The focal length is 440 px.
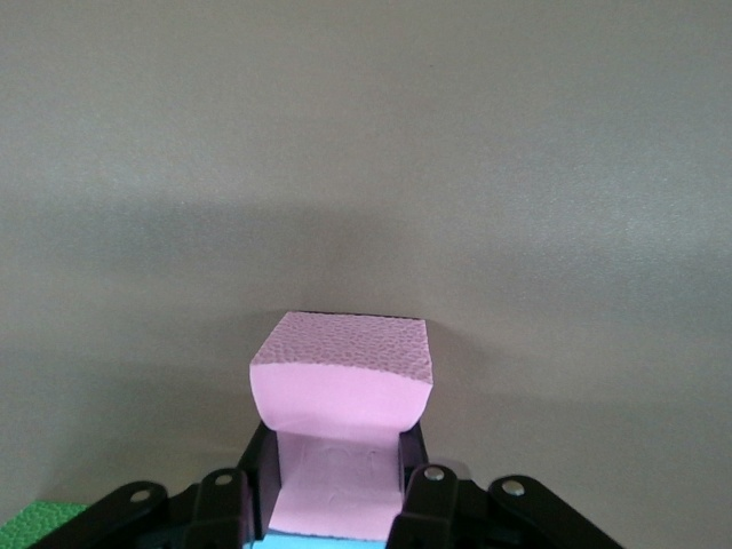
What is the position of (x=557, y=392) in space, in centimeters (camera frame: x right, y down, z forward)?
(8.4, 5.2, 19.7)

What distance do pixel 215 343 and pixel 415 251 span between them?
0.103 m

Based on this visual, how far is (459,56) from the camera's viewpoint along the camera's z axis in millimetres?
183

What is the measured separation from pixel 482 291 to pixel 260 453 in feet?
0.372

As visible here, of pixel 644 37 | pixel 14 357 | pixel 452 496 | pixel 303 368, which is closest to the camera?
pixel 452 496

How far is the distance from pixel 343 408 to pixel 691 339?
0.156 metres

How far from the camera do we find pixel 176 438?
0.215 metres

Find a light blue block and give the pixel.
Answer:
[319, 540]

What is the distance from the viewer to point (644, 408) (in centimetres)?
19.4

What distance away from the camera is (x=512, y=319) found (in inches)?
7.66

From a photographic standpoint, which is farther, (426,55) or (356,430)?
(426,55)

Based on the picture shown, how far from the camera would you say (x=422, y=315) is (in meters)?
0.198

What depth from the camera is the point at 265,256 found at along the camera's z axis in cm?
20.0

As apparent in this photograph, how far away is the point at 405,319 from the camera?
0.196 meters

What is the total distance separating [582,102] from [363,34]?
0.096 meters

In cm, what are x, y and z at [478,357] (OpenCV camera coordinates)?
(4.9, 3.6, 19.8)

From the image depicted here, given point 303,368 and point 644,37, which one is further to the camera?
point 644,37

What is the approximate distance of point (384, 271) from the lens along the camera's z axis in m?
0.197
